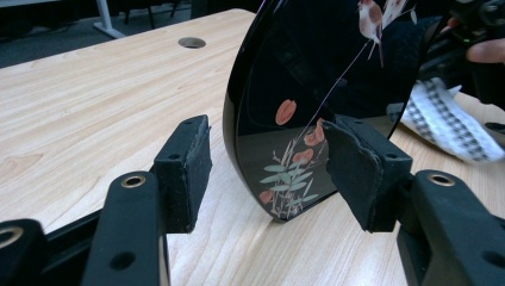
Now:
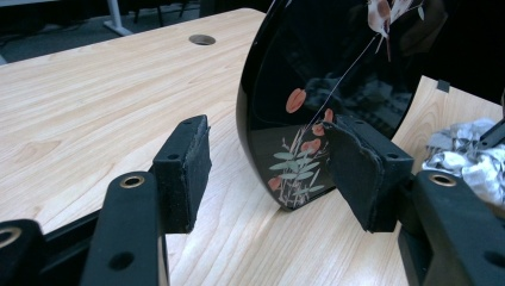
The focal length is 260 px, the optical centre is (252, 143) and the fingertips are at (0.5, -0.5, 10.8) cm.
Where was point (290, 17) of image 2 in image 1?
[281, 17]
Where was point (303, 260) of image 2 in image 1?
[297, 275]
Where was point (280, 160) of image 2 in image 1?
[271, 173]
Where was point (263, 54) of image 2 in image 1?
[254, 57]
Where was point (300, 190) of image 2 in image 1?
[293, 200]
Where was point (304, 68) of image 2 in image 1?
[298, 68]
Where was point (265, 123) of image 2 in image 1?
[258, 127]
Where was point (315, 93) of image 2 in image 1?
[306, 103]
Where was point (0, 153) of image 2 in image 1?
out of view
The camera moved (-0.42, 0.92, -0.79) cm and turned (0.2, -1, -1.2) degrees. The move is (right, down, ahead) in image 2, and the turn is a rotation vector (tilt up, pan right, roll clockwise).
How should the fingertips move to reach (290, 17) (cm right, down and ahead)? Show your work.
Same point in image 1: (281, 17)
Lens distortion: too large to triangulate
Depth ≈ 13.1 cm
Right of the camera = (x - centre x) × depth / focal length = (290 - 252) × 13.1 / 260 = 1.9 cm
Down from the camera = (y - centre y) × depth / focal length = (17 - 143) × 13.1 / 260 = -6.3 cm
Offset = (right, down, depth) - fingertips = (1.9, -6.3, 13.1) - (0.5, -0.5, 10.8) = (1.4, -5.8, 2.3) cm
If I closed now, would that point be between the fingertips? no
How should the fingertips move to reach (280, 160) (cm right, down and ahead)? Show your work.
Same point in image 1: (271, 173)
Lens distortion: small
Corrected for the turn = (271, 173) rotated by (-0.2, 1, 1.2) degrees = (275, 174)
Disparity in y = 174 - 160 = 14 px
Pixels from centre = 174 - 143 = 31 px
Depth = (focal length × move down - pixels from centre × move ahead) / disparity = (260 × 0.92 - 31 × (-0.79)) / 14 = (239.2 - (-24.49)) / 14 = 263.69 / 14 = 18.8 cm
Right of the camera = (x - centre x) × depth / focal length = (280 - 252) × 18.8 / 260 = 2.0 cm
Down from the camera = (y - centre y) × depth / focal length = (160 - 143) × 18.8 / 260 = 1.2 cm
Offset = (right, down, depth) - fingertips = (2.0, 1.2, 18.8) - (0.5, -0.5, 10.8) = (1.5, 1.7, 8.0) cm
If I closed now, would that point be between the fingertips? no
